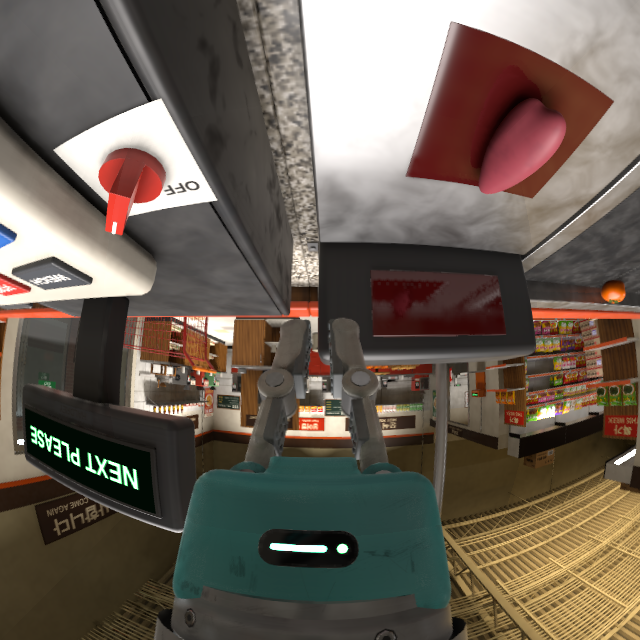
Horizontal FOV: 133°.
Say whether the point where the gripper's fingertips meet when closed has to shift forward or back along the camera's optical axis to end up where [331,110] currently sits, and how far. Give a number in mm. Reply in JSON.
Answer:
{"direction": "forward", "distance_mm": 46}

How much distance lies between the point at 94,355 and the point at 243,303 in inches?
7.84

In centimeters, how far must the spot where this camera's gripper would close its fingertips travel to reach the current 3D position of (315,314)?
51.6

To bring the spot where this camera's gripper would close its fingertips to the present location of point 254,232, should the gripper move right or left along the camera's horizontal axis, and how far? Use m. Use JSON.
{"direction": "left", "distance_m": 0.049}

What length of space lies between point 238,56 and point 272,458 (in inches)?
8.32

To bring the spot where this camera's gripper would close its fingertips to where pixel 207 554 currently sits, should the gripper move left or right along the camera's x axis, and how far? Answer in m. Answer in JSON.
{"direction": "left", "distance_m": 0.022}

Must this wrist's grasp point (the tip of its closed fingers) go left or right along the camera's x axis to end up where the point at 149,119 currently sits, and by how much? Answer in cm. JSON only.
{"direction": "left", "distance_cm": 6.8}

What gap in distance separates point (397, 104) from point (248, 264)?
0.577 feet

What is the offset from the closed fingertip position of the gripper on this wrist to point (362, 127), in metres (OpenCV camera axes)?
(0.034, -0.165, 0.061)

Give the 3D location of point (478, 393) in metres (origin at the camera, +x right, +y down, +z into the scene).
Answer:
(2.937, 1.362, 4.416)

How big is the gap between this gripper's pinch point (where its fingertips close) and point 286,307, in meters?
0.243

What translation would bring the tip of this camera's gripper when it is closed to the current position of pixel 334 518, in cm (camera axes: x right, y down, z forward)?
(0.3, 2.7, -7.4)

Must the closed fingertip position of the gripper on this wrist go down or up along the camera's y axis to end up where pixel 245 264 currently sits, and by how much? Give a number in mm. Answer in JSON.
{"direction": "up", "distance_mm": 58}

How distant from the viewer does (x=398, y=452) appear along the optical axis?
703.8 cm

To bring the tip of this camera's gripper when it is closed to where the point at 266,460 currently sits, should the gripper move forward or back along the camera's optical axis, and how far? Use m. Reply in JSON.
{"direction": "back", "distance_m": 0.046}

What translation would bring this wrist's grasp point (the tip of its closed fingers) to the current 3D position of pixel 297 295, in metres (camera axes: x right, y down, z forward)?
(-0.051, -0.068, 0.512)

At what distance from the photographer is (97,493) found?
186 mm

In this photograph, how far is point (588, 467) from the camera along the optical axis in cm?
619.2

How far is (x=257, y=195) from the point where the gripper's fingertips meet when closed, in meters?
0.142

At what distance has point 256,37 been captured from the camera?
0.385 ft
